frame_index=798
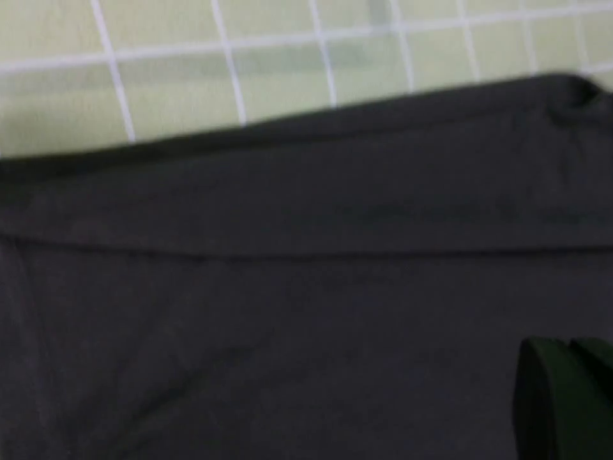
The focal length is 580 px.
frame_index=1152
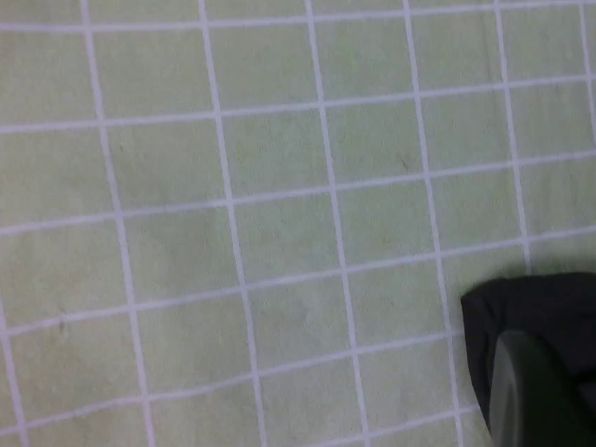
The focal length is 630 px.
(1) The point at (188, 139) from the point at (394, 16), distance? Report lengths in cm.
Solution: 11.4
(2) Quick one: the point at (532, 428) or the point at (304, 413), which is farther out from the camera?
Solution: point at (304, 413)
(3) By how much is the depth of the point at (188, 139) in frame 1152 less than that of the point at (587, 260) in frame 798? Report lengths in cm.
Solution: 6.6
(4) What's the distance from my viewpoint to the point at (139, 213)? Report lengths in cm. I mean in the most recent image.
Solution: 27.2
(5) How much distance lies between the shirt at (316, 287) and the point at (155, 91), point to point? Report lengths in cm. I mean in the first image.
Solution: 10.7
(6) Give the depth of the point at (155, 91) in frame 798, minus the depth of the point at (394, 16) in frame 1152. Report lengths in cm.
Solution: -6.2
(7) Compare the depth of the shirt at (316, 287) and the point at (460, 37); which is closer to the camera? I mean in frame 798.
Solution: shirt at (316, 287)
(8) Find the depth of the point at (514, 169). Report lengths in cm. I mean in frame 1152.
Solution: 31.1
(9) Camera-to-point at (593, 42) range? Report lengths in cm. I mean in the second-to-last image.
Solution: 35.0
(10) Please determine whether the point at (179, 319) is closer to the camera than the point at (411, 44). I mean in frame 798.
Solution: yes
